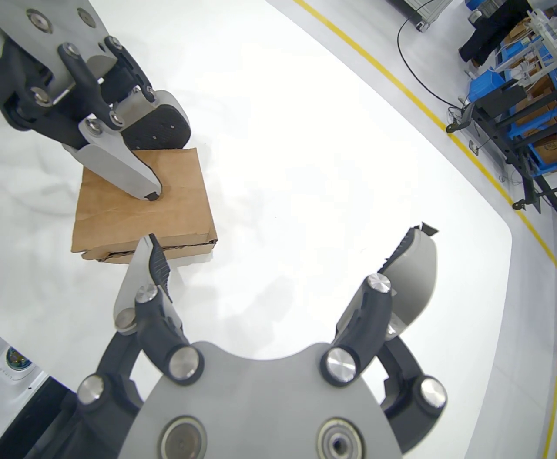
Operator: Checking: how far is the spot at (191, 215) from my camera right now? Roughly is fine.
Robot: 15 centimetres
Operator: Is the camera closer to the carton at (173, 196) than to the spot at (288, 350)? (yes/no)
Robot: yes
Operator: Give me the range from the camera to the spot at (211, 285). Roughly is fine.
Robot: 23 centimetres
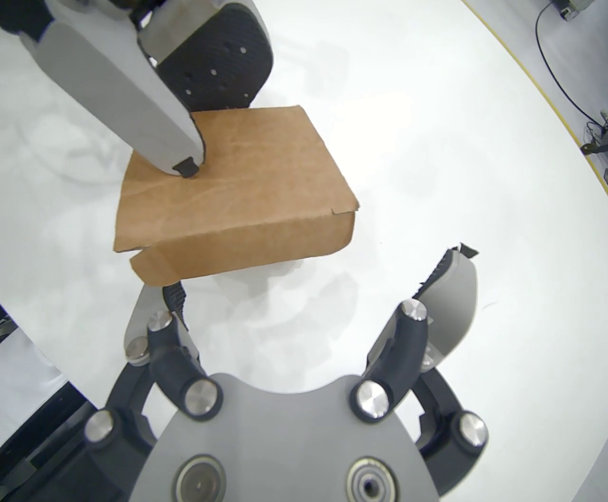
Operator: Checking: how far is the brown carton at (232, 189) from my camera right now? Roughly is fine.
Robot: 9 centimetres
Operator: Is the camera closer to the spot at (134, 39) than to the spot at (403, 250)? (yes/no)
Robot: yes
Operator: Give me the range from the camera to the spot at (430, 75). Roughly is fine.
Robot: 24 centimetres
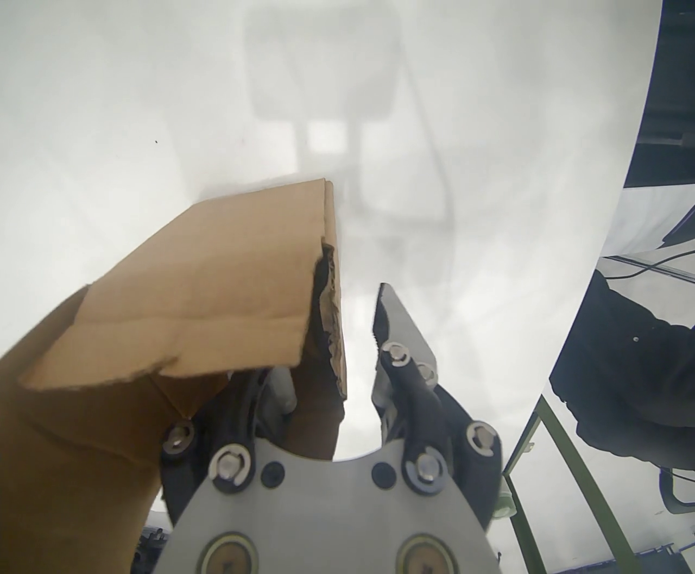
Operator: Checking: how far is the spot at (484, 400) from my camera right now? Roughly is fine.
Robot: 25 centimetres
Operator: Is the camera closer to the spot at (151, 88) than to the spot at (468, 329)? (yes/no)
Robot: yes
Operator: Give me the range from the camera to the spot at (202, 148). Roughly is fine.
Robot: 13 centimetres
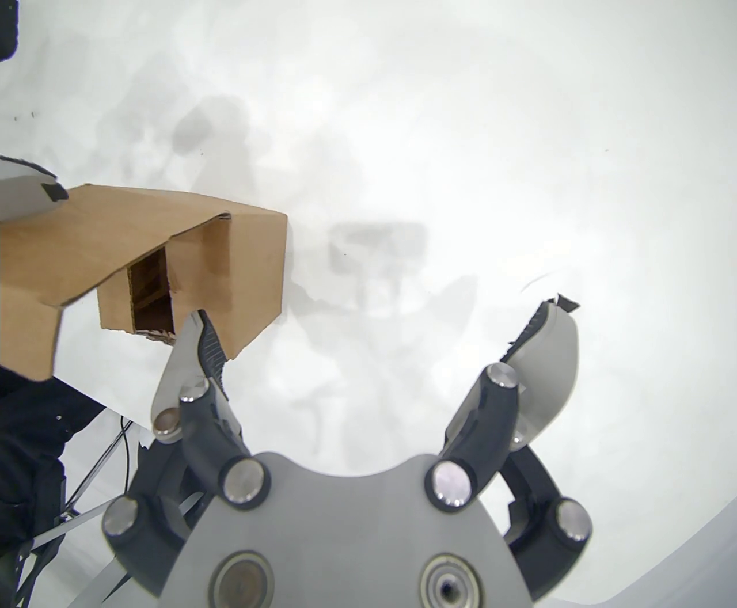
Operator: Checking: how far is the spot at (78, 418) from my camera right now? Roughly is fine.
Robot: 55 centimetres
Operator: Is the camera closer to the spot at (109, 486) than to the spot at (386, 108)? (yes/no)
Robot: no
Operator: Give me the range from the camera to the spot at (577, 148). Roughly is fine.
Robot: 17 centimetres
